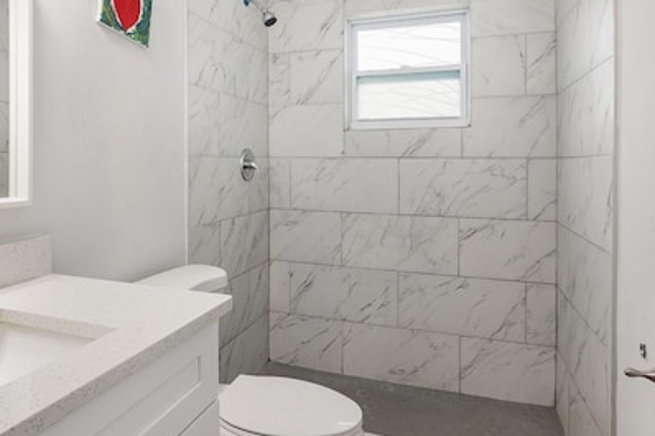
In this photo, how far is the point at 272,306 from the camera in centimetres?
302

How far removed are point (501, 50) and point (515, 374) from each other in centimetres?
168

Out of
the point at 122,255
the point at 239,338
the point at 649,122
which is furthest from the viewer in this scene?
the point at 239,338

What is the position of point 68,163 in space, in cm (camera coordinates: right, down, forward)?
(-79, -16, 144)

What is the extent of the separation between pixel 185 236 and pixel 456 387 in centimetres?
169

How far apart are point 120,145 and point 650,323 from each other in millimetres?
1651

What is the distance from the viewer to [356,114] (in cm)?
292

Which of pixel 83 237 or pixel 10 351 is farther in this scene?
pixel 83 237

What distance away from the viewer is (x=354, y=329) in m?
2.89

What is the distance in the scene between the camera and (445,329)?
275cm

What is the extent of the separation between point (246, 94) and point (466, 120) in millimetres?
1190

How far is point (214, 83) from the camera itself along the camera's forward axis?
2.33m

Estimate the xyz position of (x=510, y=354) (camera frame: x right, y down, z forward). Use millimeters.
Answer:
(945, 715, 2665)

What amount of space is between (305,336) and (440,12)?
197 cm

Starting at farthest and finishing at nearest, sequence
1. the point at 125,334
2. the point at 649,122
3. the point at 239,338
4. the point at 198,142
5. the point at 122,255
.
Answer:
the point at 239,338 → the point at 198,142 → the point at 122,255 → the point at 649,122 → the point at 125,334

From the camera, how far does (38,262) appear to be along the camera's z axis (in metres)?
1.28

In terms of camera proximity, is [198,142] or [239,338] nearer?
[198,142]

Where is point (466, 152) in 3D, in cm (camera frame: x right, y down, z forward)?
(72, -35, 270)

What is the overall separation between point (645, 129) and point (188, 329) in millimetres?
1227

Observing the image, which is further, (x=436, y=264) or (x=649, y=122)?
(x=436, y=264)

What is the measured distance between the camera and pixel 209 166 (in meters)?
2.29

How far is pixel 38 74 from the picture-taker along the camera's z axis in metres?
1.33

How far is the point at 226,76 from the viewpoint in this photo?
2440 millimetres
